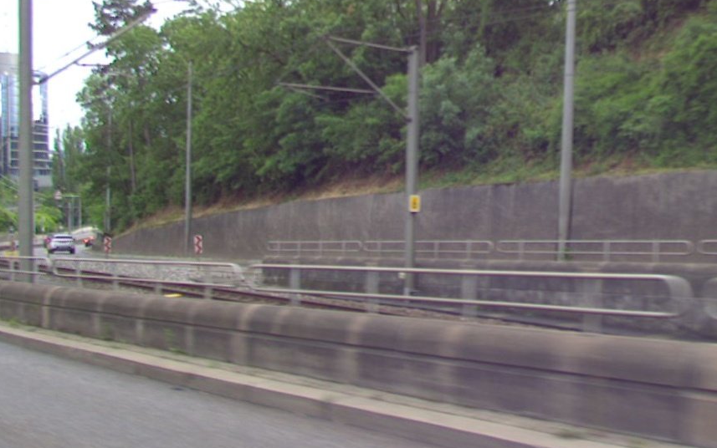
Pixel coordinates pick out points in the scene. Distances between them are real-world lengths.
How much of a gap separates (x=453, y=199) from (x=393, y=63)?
576 inches

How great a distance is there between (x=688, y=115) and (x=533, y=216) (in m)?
6.18

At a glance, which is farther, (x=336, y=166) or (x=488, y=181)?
(x=336, y=166)

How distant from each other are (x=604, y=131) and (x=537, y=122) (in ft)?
11.9

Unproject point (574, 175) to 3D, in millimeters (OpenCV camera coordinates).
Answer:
(7582, -1660, 28528)

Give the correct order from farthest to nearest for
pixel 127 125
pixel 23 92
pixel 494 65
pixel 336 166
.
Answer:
pixel 127 125 > pixel 336 166 > pixel 494 65 > pixel 23 92

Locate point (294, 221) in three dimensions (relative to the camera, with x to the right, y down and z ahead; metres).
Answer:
(-2.95, -0.14, 42.01)

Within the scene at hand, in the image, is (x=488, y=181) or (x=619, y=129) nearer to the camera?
(x=619, y=129)

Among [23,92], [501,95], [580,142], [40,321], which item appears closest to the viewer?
[40,321]

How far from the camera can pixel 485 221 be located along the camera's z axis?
1194 inches

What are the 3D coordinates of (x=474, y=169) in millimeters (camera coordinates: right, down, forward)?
(4703, -2137, 33149)

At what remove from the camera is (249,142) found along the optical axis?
1900 inches

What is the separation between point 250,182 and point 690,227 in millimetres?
31313

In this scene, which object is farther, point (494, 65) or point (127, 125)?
point (127, 125)

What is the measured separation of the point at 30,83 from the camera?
15367 mm

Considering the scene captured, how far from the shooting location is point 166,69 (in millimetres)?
59363

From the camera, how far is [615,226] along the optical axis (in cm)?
2547

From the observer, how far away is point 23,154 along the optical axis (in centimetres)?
1539

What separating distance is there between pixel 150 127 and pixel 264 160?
23.0 m

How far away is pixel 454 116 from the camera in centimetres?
3332

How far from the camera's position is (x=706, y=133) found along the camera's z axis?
83.0 feet

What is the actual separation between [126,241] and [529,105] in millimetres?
40155

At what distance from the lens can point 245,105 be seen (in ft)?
159
